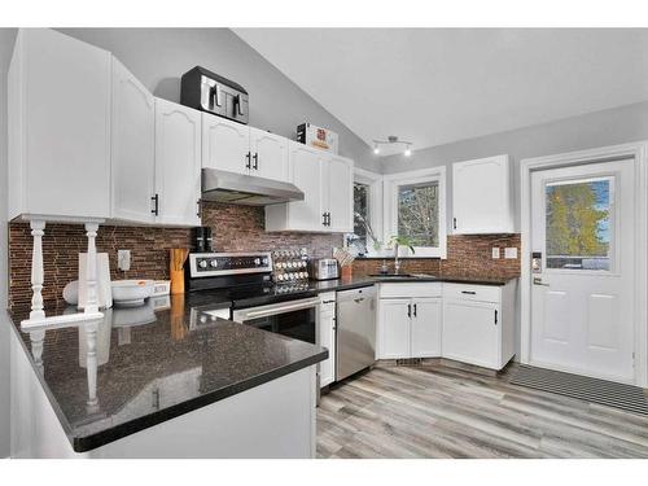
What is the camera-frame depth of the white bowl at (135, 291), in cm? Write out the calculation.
Opposite edges: (111, 293), (154, 292)
Actual size parallel to the image plane ≈ 23.8 cm
Apparent size = √((154 - 111)² + (293 - 292)²) = 43 px
Focal length ≈ 340 px
Distance = focal length × actual size / apparent size = 340 × 23.8 / 43 = 188.2 cm
